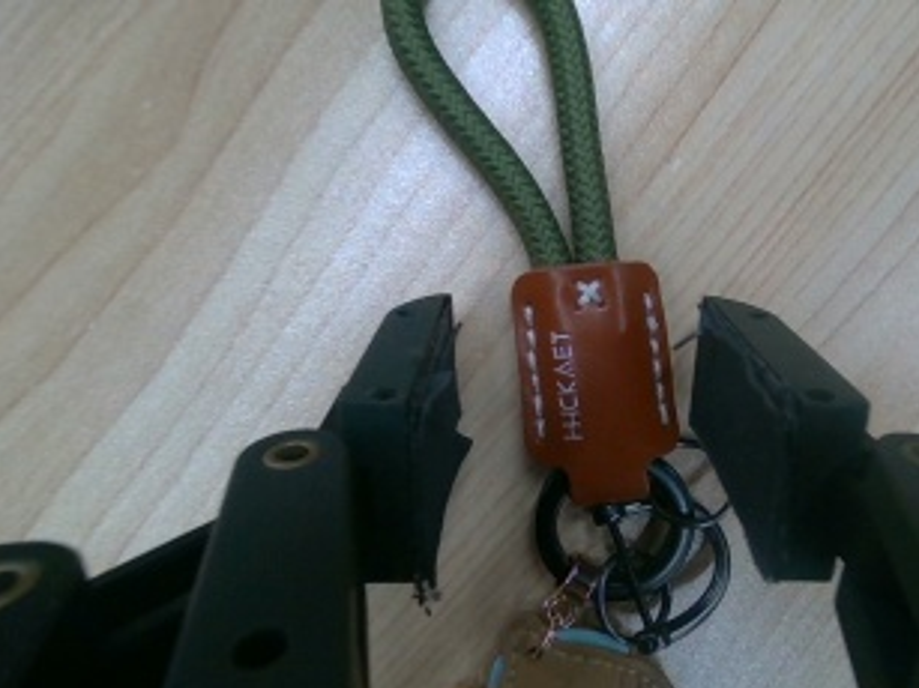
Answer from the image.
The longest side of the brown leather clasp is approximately 1.4 inches.
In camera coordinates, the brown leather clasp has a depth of 3.7 inches.
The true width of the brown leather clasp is 0.9 inches.
